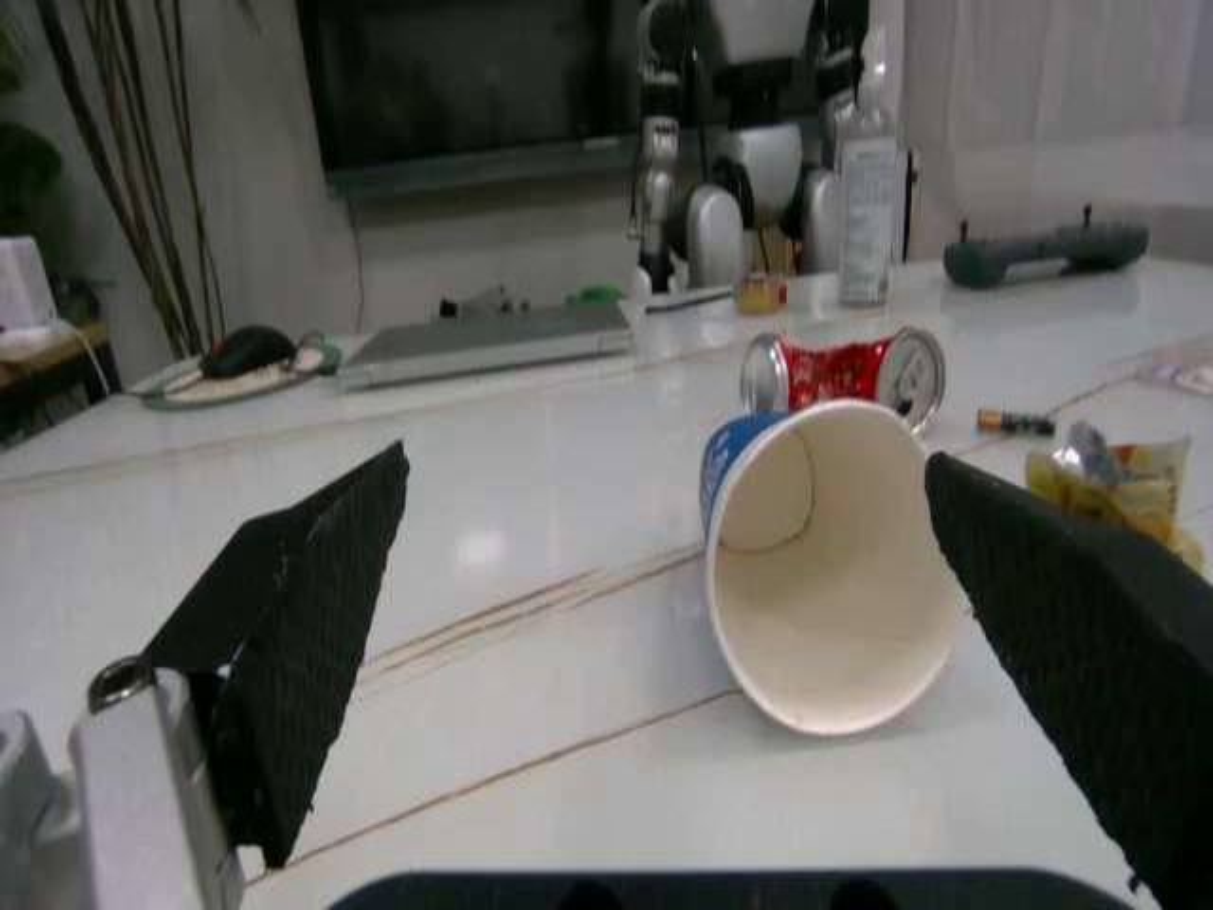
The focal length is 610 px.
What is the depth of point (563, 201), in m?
2.391
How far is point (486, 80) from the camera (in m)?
2.131
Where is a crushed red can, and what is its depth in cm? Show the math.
Position in the image: (895, 370)
Endpoints: (745, 360), (944, 383)
Apparent span = sqrt((944 - 745)^2 + (383 - 360)^2) = 200 px
Real span ≈ 13.2 cm
Distance from the camera = focal length * real span / apparent span = 610 * 13.2 / 200 = 40.3 cm
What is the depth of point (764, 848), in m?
0.191
